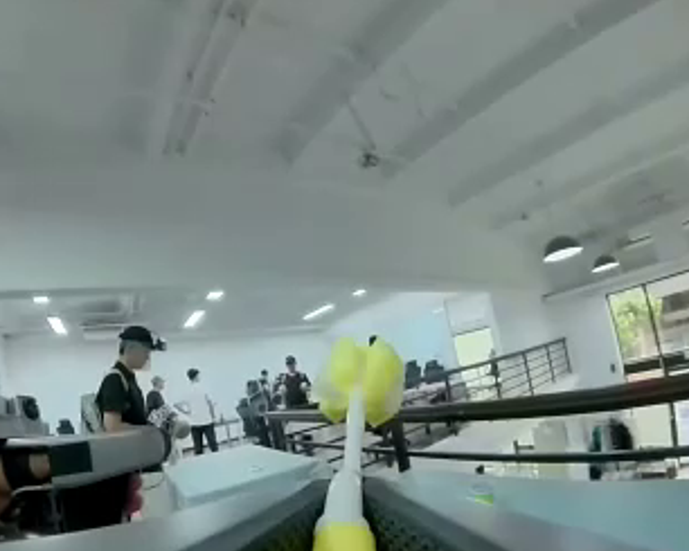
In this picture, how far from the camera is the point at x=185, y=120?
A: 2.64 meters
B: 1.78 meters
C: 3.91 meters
A: 2.64 meters
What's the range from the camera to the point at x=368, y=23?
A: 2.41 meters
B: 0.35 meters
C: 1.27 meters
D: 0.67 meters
A: 2.41 meters
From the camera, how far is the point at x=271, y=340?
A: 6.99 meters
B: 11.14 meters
A: 6.99 meters
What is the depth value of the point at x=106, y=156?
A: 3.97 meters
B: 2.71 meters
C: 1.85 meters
B: 2.71 meters
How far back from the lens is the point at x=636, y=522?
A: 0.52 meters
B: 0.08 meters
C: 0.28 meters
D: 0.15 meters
A: 0.52 meters
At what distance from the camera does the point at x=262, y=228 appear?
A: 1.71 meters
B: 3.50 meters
B: 3.50 meters
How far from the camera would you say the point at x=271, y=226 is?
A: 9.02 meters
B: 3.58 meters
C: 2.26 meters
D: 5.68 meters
B: 3.58 meters
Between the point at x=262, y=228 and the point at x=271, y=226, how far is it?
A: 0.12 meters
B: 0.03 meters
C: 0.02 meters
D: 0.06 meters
A: 0.12 meters
